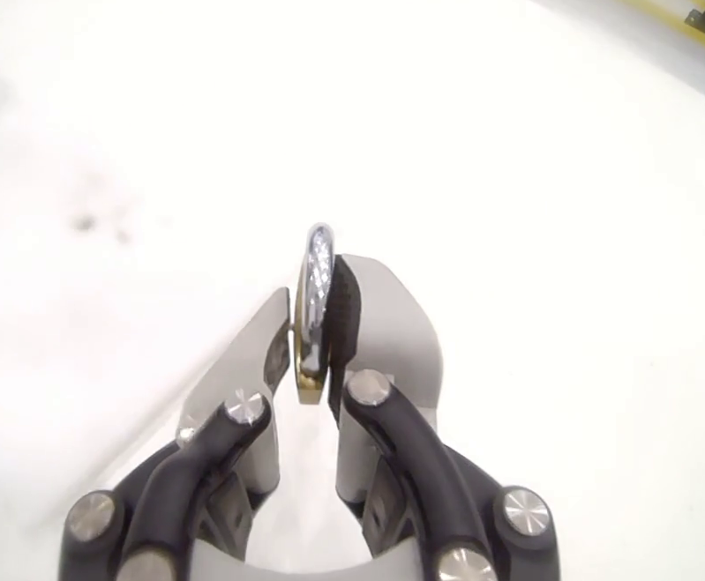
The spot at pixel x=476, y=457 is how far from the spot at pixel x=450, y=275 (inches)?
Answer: 3.8 inches
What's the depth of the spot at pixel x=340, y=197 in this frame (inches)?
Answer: 10.2 inches
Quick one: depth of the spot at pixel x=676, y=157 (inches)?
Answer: 12.0 inches
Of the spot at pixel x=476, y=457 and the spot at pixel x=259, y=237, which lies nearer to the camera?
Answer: the spot at pixel x=476, y=457
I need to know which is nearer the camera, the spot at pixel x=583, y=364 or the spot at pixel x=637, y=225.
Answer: the spot at pixel x=583, y=364
